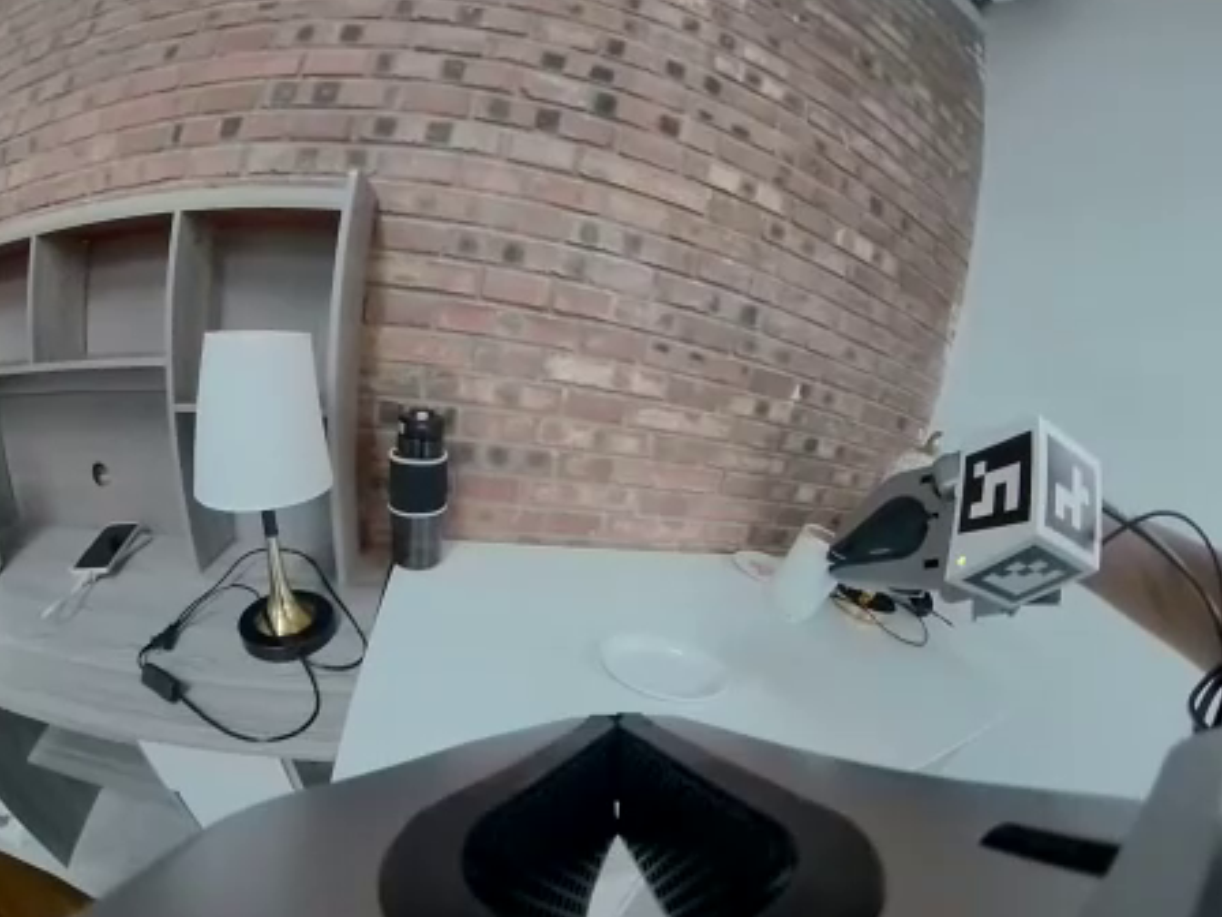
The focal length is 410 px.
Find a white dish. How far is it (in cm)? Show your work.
Pixel: (650, 664)
Edge pixels: (602, 654), (723, 684)
Size in pixels = √((723 − 602)² + (684 − 654)²) = 125 px
Real size ≈ 16.9 cm
Distance from the camera = focal length × real size / size in pixels = 410 × 16.9 / 125 = 55.4 cm
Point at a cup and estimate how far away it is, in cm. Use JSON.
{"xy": [800, 582], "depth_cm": 34.3}
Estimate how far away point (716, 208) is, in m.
0.640
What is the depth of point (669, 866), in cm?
8.2
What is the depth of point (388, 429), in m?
0.647
